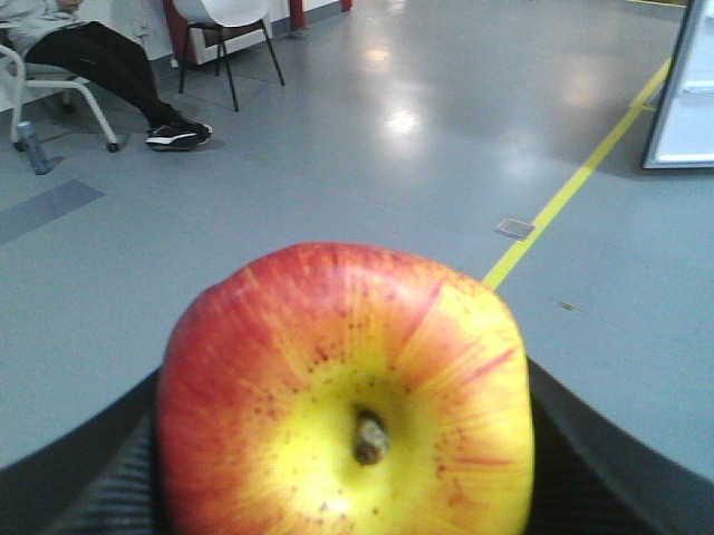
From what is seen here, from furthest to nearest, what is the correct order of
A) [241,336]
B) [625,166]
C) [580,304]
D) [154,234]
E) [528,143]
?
1. [528,143]
2. [625,166]
3. [154,234]
4. [580,304]
5. [241,336]

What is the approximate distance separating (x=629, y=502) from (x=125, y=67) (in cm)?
288.6

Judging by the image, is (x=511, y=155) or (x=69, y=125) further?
(x=69, y=125)

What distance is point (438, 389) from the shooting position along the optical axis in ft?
0.30

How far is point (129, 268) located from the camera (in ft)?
6.57

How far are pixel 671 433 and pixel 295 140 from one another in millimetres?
2080

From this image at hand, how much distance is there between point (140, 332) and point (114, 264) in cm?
41.2

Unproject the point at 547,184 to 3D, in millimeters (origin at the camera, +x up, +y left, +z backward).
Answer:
(284, -830, -2391)

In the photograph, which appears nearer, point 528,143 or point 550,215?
point 550,215

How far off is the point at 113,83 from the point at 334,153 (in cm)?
106.5

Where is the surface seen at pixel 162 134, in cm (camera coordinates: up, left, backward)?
(56.3, 93.6, -269.3)

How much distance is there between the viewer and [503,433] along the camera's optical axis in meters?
0.09

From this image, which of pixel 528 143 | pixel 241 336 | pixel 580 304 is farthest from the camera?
pixel 528 143

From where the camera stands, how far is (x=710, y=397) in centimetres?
146.3

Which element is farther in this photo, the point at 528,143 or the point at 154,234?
the point at 528,143

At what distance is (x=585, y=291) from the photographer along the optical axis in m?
1.82

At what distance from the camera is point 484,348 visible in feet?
0.31

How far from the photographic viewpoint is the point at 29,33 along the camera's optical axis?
252.2 cm

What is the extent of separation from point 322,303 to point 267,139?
2853 mm

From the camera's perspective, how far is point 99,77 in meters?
2.55

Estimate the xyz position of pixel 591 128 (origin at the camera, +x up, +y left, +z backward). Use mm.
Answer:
(620, -1208, -2830)

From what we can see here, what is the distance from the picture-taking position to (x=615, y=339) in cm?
164.3

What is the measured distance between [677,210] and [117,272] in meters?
2.15
